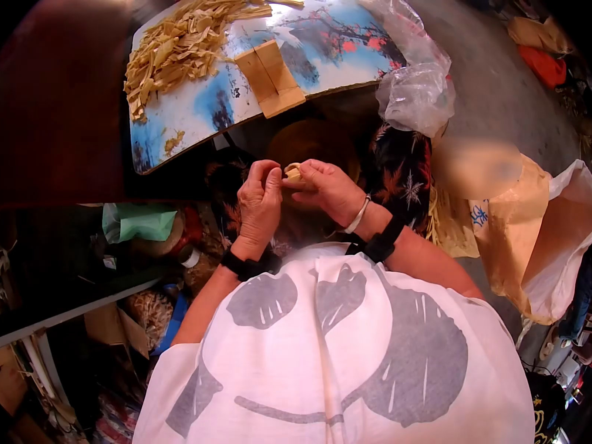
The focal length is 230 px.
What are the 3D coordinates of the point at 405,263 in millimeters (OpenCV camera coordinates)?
(155, 56, 293)

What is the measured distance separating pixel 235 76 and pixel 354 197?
0.318 m

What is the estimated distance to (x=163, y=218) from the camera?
0.682 m

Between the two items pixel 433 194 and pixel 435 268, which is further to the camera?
pixel 433 194

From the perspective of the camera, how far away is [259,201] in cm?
32.1

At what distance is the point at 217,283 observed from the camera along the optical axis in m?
0.311

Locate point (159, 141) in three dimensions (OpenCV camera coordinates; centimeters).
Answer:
(-27.5, -17.2, 38.5)

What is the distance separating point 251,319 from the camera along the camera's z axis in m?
0.192

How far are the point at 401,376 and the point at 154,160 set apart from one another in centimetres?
50.7

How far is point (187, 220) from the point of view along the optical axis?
0.835m

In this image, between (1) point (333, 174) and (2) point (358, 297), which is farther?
(1) point (333, 174)

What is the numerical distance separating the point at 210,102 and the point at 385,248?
39.3 centimetres

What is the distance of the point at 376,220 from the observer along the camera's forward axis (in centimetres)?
30.0

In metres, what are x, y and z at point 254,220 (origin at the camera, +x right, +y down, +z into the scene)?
(-0.059, -0.002, 0.327)

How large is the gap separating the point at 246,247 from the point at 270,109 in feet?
0.746

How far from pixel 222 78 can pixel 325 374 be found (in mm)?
479

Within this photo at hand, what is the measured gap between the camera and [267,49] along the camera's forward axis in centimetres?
28.9

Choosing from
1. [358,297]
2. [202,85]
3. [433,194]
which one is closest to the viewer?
[358,297]

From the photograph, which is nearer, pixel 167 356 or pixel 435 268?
pixel 167 356

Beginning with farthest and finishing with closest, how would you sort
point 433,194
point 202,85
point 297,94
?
point 433,194 → point 202,85 → point 297,94

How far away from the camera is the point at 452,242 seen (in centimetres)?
64.4

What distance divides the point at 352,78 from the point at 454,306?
14.68 inches

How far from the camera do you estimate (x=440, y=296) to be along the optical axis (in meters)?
0.188
